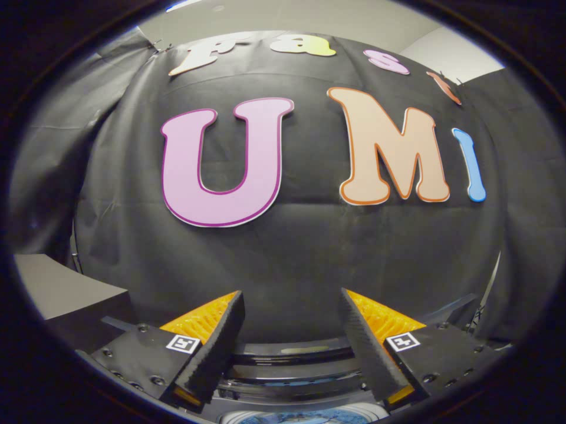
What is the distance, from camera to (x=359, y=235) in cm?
34.3

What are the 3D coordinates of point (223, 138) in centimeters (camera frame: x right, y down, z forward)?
(-12.5, -17.4, 36.0)

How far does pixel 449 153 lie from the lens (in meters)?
0.36

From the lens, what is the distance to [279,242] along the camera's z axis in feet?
1.13

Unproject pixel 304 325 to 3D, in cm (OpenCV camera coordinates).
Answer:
(4.1, 27.1, 33.5)

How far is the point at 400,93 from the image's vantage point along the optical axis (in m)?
0.36

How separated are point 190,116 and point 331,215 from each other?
0.41 meters

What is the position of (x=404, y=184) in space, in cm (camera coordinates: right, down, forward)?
(25.0, -6.8, 33.9)

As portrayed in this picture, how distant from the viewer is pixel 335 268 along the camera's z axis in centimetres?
34.0

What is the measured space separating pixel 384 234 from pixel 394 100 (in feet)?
1.30

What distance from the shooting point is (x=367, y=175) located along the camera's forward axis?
1.091 ft

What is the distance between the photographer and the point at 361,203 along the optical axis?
0.33 m

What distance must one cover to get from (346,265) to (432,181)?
30.3 cm

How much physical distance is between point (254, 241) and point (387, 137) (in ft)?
1.19

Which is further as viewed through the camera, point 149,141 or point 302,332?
point 149,141

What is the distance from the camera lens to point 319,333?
1.094ft

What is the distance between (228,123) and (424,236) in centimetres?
51.6

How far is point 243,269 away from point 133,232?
0.29m

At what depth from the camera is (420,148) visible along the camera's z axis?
0.34m

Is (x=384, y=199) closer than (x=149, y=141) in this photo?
Yes
